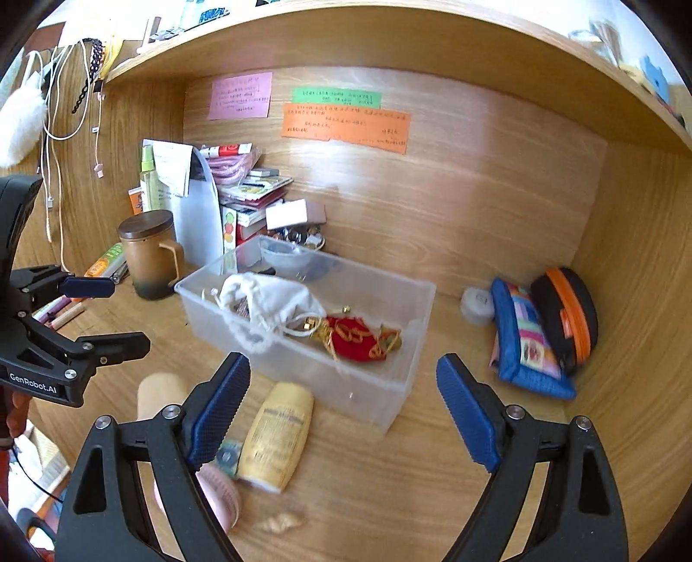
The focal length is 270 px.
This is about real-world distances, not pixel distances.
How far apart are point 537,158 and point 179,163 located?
0.501 meters

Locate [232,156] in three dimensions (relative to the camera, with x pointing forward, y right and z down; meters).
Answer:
(0.369, -0.177, -0.211)

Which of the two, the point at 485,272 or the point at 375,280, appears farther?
the point at 485,272

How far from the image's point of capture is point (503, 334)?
28.5cm

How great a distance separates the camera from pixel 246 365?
103 mm

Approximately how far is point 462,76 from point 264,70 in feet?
1.038

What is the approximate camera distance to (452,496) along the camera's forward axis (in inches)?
6.54

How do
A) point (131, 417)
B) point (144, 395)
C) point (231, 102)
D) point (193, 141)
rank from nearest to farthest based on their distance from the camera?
point (144, 395) → point (131, 417) → point (231, 102) → point (193, 141)

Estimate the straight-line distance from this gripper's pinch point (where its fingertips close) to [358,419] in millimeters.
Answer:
139

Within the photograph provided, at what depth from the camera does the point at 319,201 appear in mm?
434

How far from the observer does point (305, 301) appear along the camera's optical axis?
29.4 cm

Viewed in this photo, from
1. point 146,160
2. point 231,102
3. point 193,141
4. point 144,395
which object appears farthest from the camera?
point 193,141

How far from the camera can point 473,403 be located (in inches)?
2.87

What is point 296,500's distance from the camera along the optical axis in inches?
6.34

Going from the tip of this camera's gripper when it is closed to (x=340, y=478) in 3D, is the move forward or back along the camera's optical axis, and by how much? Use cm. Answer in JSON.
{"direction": "forward", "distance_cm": 5.3}

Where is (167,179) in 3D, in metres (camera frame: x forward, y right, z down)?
(0.321, -0.266, -0.165)

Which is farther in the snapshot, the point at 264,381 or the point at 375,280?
the point at 375,280

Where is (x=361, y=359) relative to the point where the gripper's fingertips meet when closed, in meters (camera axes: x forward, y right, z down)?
(0.152, 0.021, 0.041)

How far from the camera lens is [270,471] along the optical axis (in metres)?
0.160

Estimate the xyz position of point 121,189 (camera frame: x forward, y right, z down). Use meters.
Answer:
(0.348, -0.413, -0.184)

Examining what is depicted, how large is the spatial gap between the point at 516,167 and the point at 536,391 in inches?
11.87

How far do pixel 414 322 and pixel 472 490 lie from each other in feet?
0.706

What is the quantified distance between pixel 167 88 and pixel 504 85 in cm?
58.8

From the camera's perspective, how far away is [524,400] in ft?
0.842

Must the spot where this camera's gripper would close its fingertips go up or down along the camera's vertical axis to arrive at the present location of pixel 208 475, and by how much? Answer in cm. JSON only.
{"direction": "down", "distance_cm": 8.5}

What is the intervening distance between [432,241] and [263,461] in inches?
14.71
